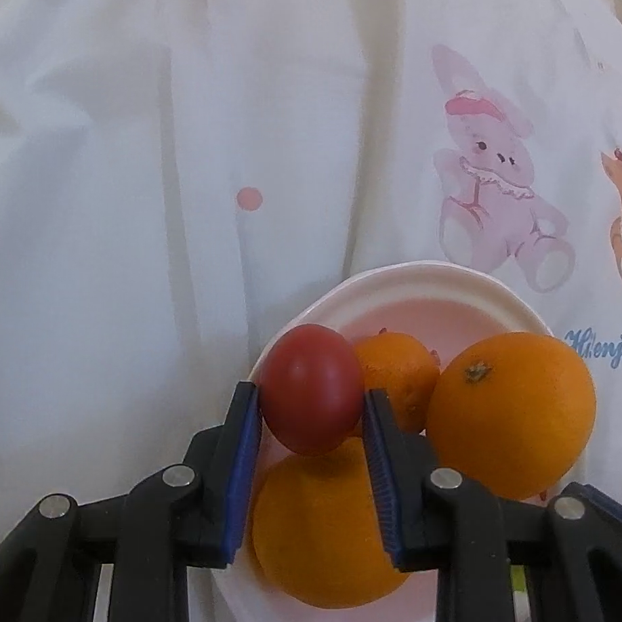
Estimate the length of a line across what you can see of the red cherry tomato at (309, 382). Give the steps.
True size: about 3.8 cm
Endpoints: (295, 326), (326, 451)
Apparent size = sqrt((326 - 295)^2 + (451 - 326)^2) = 129 px
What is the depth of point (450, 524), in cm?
6.6
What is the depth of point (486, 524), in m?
0.061
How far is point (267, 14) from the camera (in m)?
0.183
